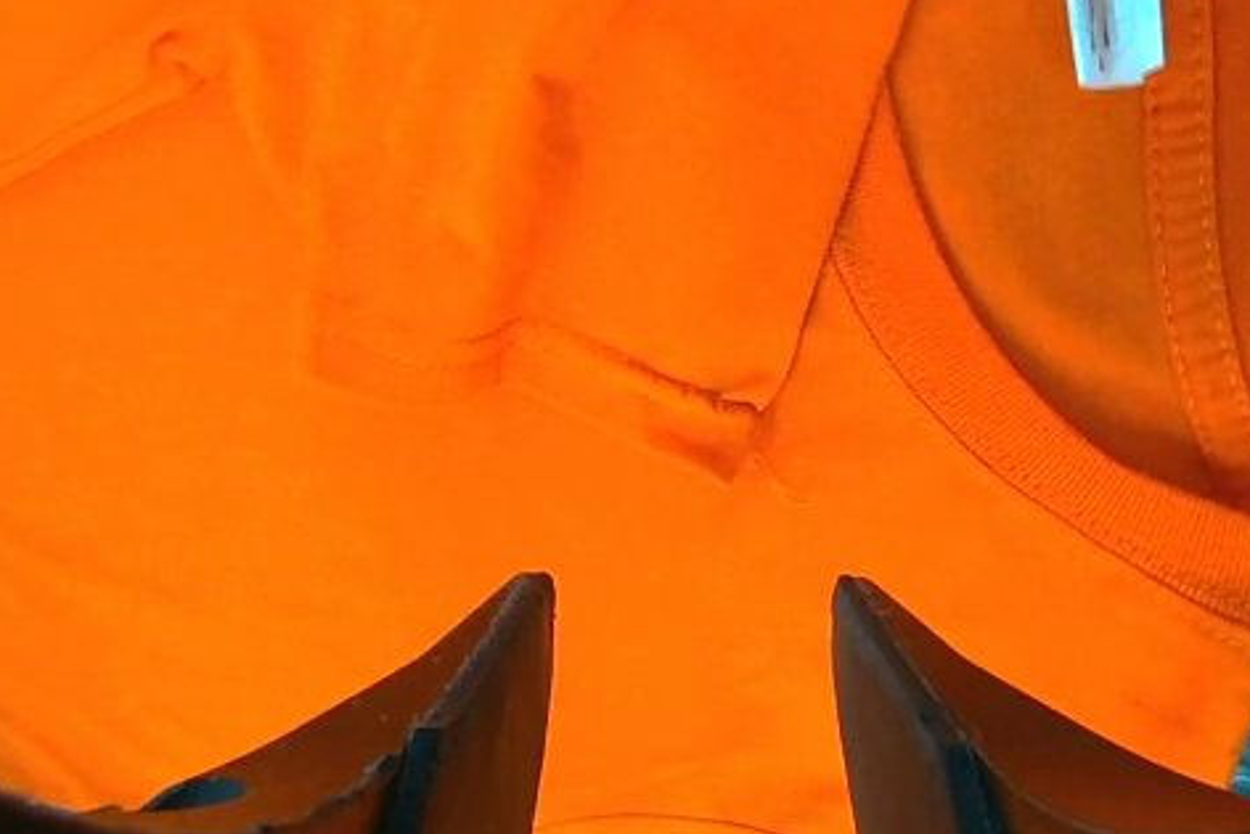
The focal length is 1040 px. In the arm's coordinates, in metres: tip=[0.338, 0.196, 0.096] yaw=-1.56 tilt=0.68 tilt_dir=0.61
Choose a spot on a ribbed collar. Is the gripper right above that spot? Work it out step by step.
Ribbed collar: pixel (1036, 469)
Where the gripper would land: (853, 447)
Gap right in the picture ≈ 0.038 m
Gap up in the picture ≈ 0.000 m
Picture right, in the arm's axes = (cos(yaw), sin(yaw)) = (cos(-1.56), sin(-1.56)) = (0.011, -1.000)
Picture up, in the arm's axes = (-sin(yaw), cos(yaw)) = (1.000, 0.011)
Move = gap right × picture right + gap up × picture up = 0.038 × (0.011, -1.000) + 0.000 × (1.000, 0.011) = (0.000, -0.038) m
Goal = tip + move = (0.338, 0.196) + (0.000, -0.038) = (0.338, 0.158) m
Distance to move = √(0.000² + (-0.038)²) = 0.038 m
Lined up (within 0.02 m)? 0.038 ≥ 0.02, so no
